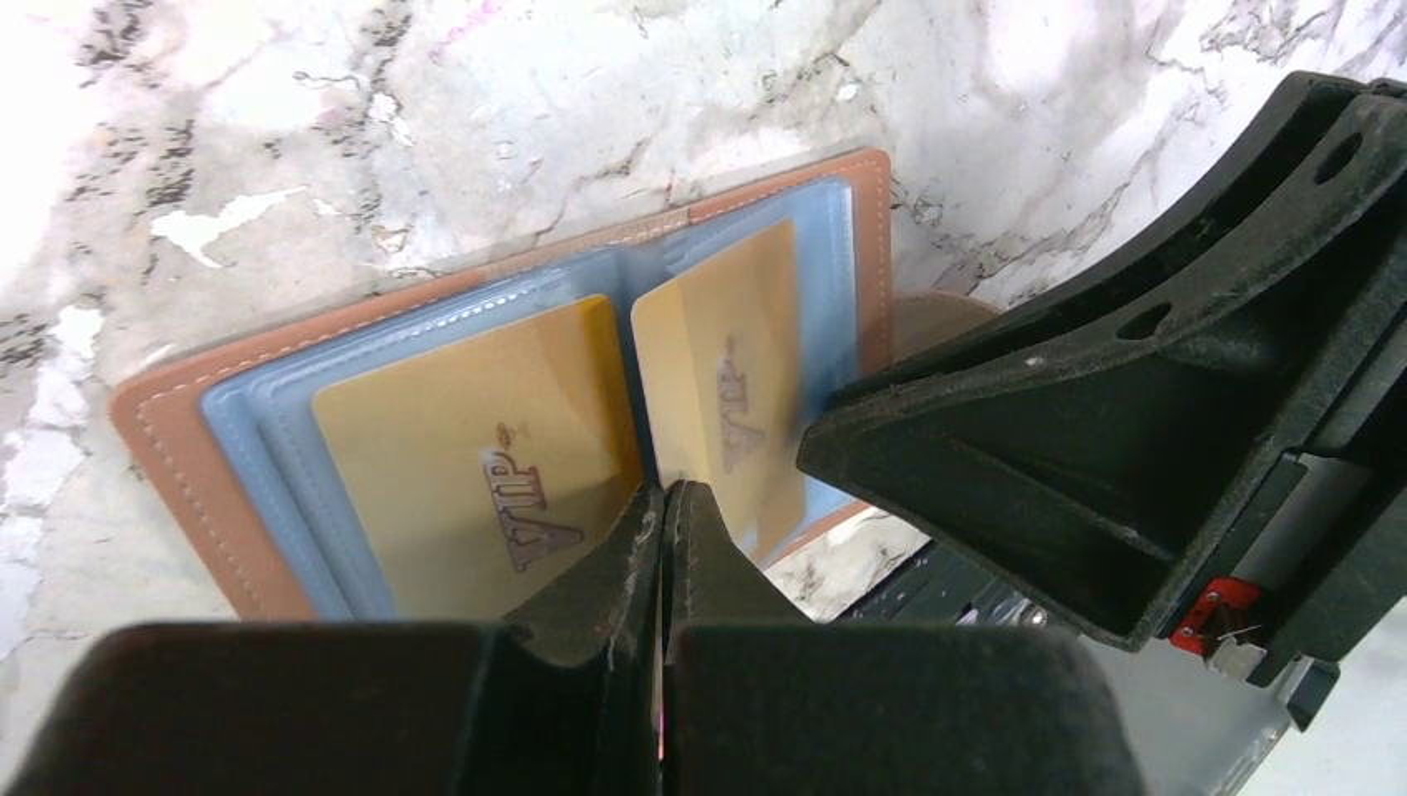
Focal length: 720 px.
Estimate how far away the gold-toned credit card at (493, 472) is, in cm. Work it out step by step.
Physical span ~ 5.4 cm
Opposite edges: (360, 519), (632, 424)
Apparent span = sqrt((632 - 360)**2 + (519 - 424)**2) = 288 px
Depth = focal length * physical span / apparent span = 720 * 5.4 / 288 = 13.5 cm
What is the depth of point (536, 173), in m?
0.134
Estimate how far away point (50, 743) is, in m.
0.030
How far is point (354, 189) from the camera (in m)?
0.118
